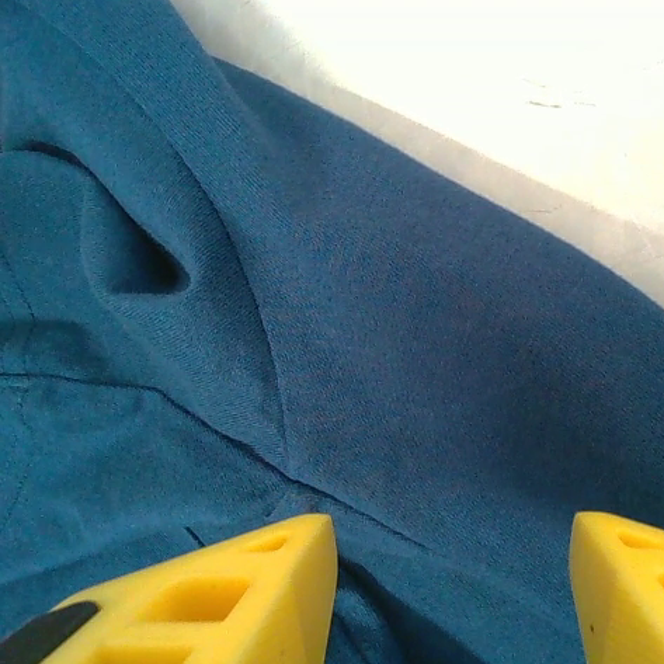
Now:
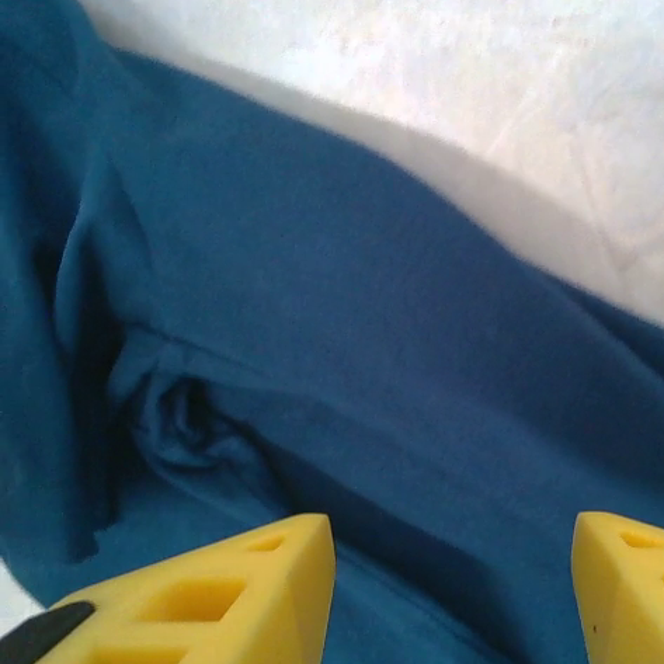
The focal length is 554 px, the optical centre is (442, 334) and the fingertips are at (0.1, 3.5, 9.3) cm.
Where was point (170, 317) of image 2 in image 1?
[293, 454]
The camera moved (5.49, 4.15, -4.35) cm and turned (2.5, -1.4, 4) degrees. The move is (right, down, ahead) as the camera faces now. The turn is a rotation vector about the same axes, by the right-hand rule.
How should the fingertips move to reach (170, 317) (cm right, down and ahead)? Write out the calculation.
Same point in image 1: (293, 454)
Lens distortion: small
With the camera's turn undone = (293, 454) rotated by (-2.5, 1.4, -4) degrees = (315, 488)
Parallax in y = 488 - 317 = 171 px
Pixels from centre = 488 - 334 = 154 px
Depth = (focal length * move down - pixels from centre * move ahead) / parallax = (554 * 4.15 - 154 * (-4.35)) / 171 = (2299.1 - (-669.9)) / 171 = 2969 / 171 = 17.4 cm
Right of the camera = (x - centre x) * depth / focal length = (170 - 442) * 17.4 / 554 = -8.5 cm
Down from the camera = (y - centre y) * depth / focal length = (317 - 334) * 17.4 / 554 = -0.5 cm
From the fingertips = (right, down, depth) - fingertips = (-8.5, -0.5, 17.4) - (0.1, 3.5, 9.3) = (-8.6, -4.0, 8.1) cm
Would the fingertips close on that exact spot? no
